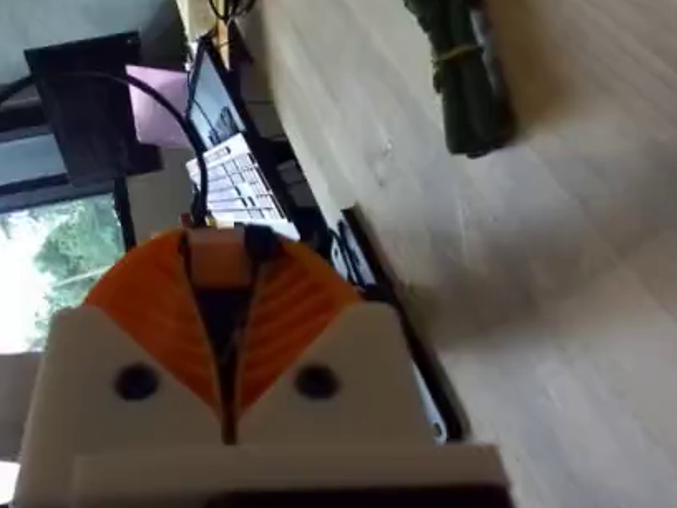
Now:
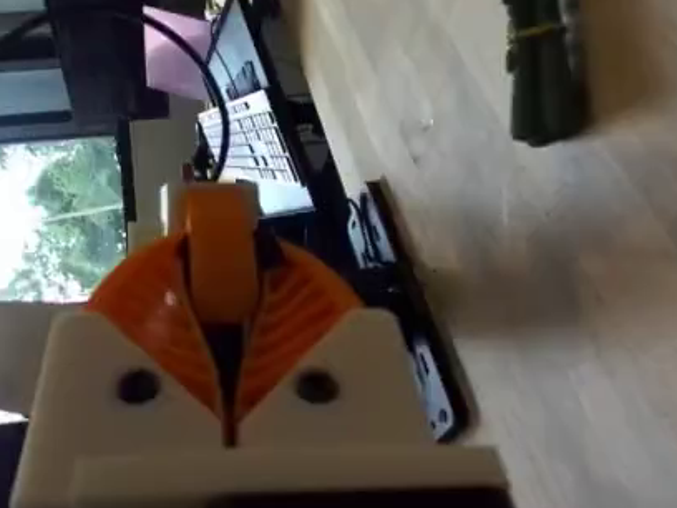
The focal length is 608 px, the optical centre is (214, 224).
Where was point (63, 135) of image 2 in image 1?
[63, 198]
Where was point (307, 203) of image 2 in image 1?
[295, 236]
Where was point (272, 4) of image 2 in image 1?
[244, 50]
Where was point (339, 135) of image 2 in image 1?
[313, 168]
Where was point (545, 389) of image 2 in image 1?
[520, 389]
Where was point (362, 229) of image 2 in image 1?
[344, 256]
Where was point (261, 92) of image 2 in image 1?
[239, 135]
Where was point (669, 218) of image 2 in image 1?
[593, 211]
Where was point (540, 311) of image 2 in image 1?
[504, 314]
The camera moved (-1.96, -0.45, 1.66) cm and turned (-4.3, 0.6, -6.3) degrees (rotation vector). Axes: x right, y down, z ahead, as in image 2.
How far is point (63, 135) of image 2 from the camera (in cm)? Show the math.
Match in image 1: (63, 198)
Lens distortion: small
Corrected for the turn = (63, 198) rotated by (4.3, -0.6, 6.3) degrees = (61, 135)
Disparity in x = 61 − 63 = -2 px, too small to triangulate
Estimated depth ≈ 387.8 cm
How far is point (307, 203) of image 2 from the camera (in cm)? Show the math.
Match in image 1: (295, 236)
Lens distortion: small
Corrected for the turn = (295, 236) rotated by (4.3, -0.6, 6.3) degrees = (289, 199)
Disparity in x = 289 − 307 = -18 px
Pixels from centre = 289 − 214 = 75 px
Depth = (focal length × move right − pixels from centre × move ahead) ÷ disparity = (608 × (-1.96) − 75 × 1.66) ÷ (-18) = (-1191.68 − 124.5) ÷ (-18) = -1316.18 ÷ (-18) = 73.1 cm
